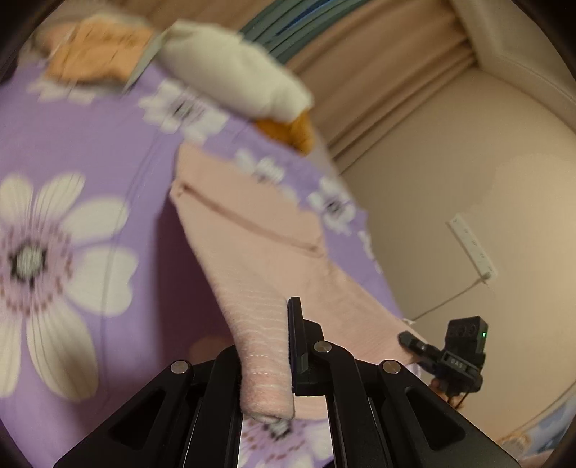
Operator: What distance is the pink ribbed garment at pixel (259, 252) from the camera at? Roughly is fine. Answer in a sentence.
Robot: It's about 0.36 meters away.
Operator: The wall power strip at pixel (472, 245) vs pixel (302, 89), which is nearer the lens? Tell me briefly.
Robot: Pixel (302, 89), it seems.
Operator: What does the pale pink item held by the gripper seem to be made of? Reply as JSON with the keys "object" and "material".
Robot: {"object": "pale pink item", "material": "fabric"}
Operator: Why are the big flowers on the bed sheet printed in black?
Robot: The big flowers on the sheet are actually white, not black.
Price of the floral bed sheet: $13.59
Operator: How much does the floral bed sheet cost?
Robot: The floral bed sheet costs $13.59.
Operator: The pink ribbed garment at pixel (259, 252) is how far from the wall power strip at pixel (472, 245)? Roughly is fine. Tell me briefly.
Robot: Roughly 1.11 meters in a straight line.
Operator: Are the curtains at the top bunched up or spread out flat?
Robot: Hanging in gathered folds
